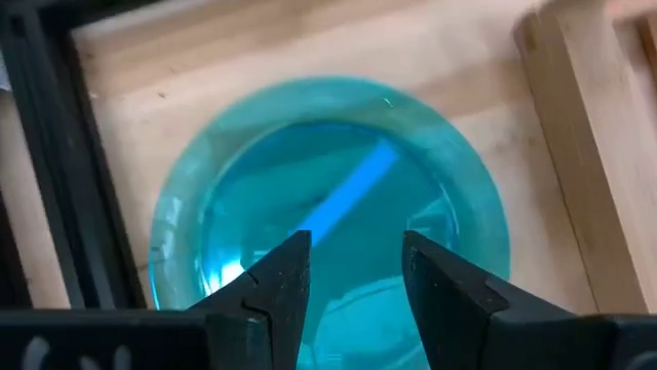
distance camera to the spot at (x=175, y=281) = 16.1 cm
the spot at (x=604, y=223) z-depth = 14.4 cm
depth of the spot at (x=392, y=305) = 15.9 cm
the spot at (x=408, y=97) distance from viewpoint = 15.9 cm
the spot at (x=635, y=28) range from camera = 15.2 cm
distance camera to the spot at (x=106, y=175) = 15.8 cm
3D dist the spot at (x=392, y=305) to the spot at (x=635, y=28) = 17.1 cm
